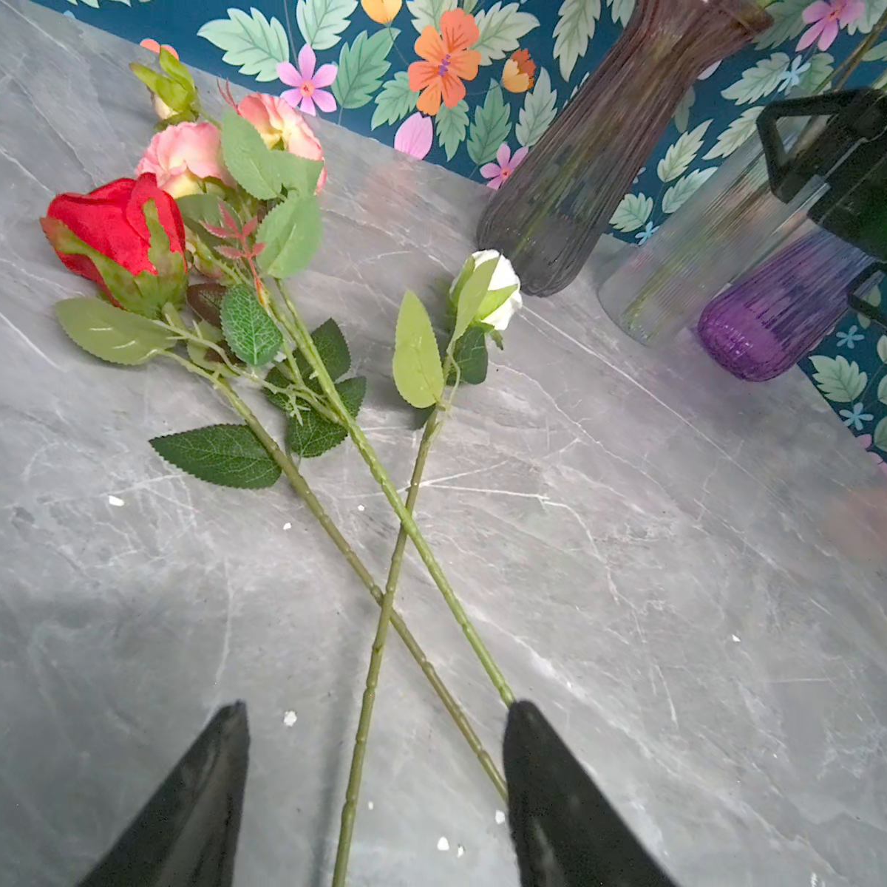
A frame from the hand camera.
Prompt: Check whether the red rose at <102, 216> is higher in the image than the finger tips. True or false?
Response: True.

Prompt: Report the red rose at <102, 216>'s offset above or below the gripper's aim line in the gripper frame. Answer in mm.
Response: It's 75 millimetres up in the gripper's frame.

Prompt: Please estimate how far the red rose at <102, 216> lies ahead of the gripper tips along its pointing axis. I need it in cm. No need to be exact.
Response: 18 centimetres or so.

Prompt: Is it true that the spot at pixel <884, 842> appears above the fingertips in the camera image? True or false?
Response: False.

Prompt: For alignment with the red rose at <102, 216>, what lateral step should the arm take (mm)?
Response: That's 122 millimetres to the left.

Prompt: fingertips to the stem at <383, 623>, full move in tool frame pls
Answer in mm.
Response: Shift 2 millimetres to the right, 65 millimetres down and 92 millimetres forward.

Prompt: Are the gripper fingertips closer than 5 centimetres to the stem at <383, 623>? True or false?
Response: False.

